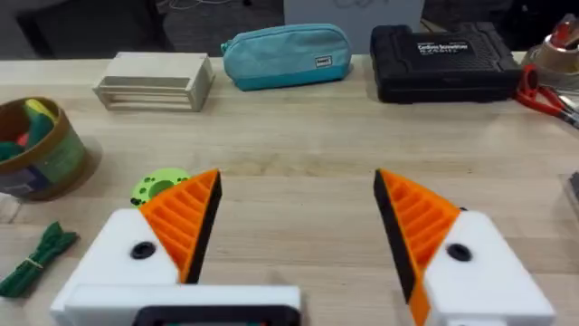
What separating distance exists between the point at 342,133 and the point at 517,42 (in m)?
2.04

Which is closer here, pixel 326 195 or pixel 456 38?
pixel 326 195

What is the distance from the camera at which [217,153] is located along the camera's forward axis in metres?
0.54

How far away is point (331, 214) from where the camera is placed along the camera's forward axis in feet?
1.50

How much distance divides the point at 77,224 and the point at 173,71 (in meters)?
0.30

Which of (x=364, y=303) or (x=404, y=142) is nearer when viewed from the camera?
(x=364, y=303)

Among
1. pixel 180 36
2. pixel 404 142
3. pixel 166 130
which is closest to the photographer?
pixel 404 142

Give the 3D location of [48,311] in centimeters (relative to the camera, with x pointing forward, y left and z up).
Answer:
(39.7, 29.5, -18.4)

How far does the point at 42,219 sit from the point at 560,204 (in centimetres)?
72.5

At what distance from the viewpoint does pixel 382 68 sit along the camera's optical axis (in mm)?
564

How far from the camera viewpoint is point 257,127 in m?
0.57

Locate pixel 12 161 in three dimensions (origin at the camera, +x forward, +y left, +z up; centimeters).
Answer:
(42.3, 36.0, -0.5)

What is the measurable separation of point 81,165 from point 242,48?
1.076 ft

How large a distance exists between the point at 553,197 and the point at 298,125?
383mm

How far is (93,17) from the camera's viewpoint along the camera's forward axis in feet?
3.58

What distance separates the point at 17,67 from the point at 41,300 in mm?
584

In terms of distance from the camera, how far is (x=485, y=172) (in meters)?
0.48

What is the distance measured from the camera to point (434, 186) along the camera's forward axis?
47.6 centimetres

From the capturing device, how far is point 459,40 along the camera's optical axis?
0.59 m

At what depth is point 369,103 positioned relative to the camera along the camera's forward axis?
591 mm

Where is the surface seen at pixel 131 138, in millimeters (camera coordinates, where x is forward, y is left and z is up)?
(574, 281, 35)

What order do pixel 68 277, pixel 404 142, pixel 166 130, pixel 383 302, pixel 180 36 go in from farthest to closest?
pixel 180 36 → pixel 166 130 → pixel 404 142 → pixel 68 277 → pixel 383 302

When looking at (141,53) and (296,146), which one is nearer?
(296,146)
